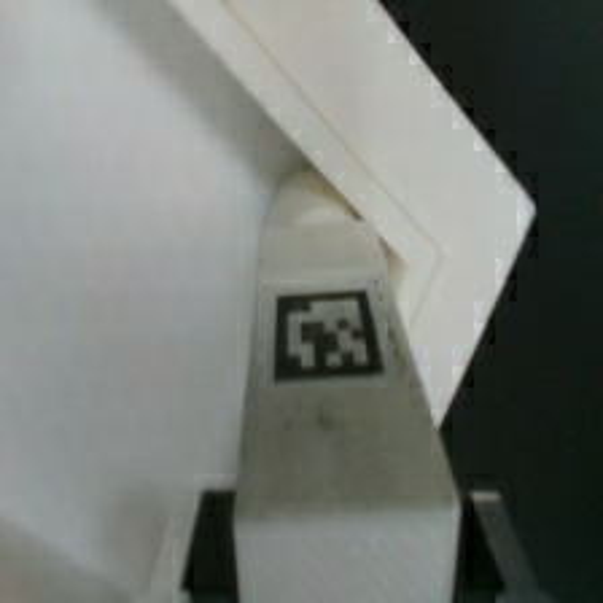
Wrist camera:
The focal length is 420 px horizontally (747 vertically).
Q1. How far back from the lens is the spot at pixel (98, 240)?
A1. 13.7 cm

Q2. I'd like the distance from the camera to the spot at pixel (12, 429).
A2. 14.7 cm

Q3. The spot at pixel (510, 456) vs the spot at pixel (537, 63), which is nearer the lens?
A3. The spot at pixel (537, 63)

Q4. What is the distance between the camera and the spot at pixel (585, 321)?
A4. 17.0 cm

